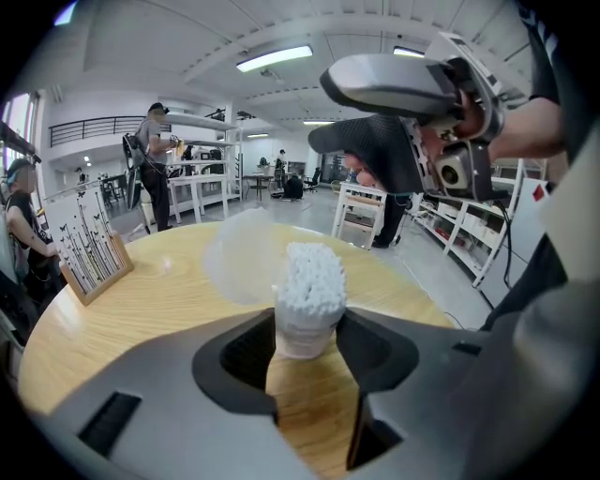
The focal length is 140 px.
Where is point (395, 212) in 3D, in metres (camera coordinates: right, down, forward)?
(1.135, -0.333, 1.526)

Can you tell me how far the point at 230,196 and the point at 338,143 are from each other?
12.103ft

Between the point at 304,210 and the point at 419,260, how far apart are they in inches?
95.70

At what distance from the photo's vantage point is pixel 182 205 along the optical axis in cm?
226.1

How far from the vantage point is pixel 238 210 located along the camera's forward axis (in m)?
2.742

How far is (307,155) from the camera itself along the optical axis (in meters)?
4.632

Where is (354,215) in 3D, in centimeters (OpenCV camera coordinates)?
(63.9, -29.6, 163.2)

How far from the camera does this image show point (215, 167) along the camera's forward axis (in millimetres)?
2998

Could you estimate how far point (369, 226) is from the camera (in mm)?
1434

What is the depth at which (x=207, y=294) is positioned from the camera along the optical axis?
5.47 inches

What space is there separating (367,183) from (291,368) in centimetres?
18.6

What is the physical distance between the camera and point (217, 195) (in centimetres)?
314.5

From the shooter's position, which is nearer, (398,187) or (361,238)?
(398,187)

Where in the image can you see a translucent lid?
(236,259)

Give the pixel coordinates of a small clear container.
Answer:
(306,314)

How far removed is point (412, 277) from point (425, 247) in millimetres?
1194

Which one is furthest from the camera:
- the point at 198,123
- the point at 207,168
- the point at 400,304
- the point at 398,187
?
the point at 207,168

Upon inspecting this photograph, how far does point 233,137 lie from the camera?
2.901m

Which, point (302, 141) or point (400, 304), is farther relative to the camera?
point (302, 141)
